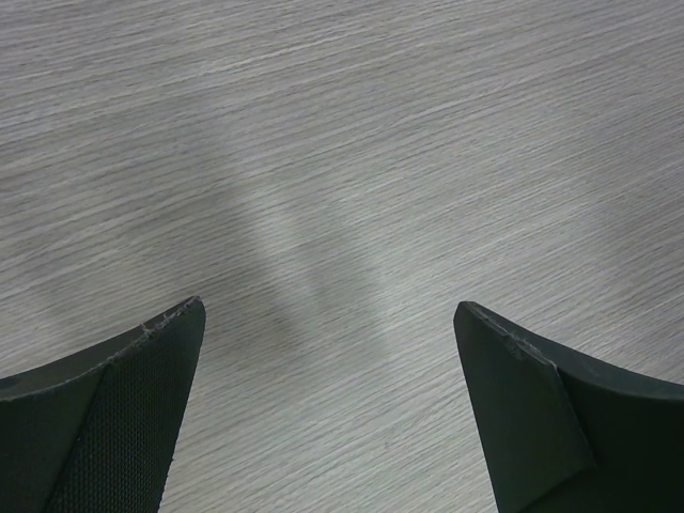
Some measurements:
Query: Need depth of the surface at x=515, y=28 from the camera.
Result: 251mm.
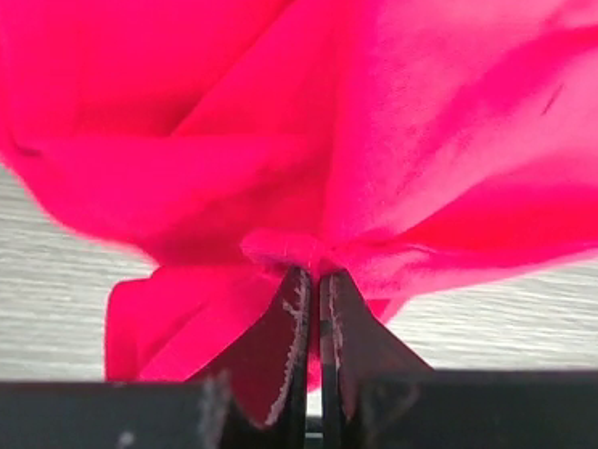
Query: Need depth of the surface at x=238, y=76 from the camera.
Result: 196mm.
